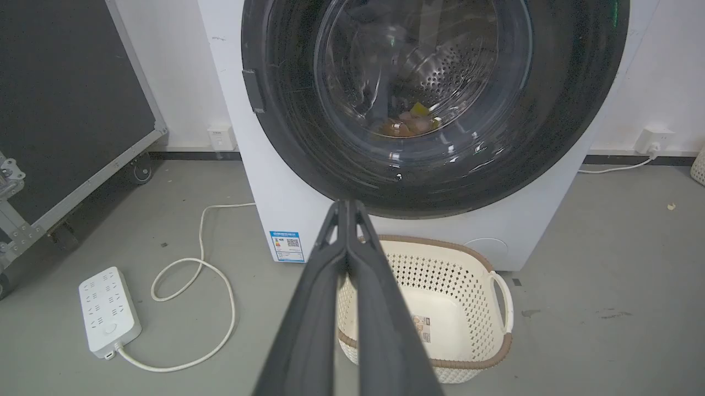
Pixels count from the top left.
From the camera, pixel (618, 157) is more distant than pixel (205, 304) by 14.7 in.
For pixel (624, 378) versus pixel (160, 111), the deeper object is pixel (160, 111).
The real-world distance between pixel (179, 111) and pixel (520, 44) is approximately 47.2 in.
Pixel (234, 265) sits 29.1 in from the camera.
The straight-line distance between pixel (624, 378) and pixel (618, 157) is 35.6 in.
The distance between the camera and pixel (520, 44) comes out to 14.7 in.
Straight-line distance, pixel (234, 265) to pixel (160, 111): 31.5 in.
Pixel (179, 111) sits 43.1 in from the camera.
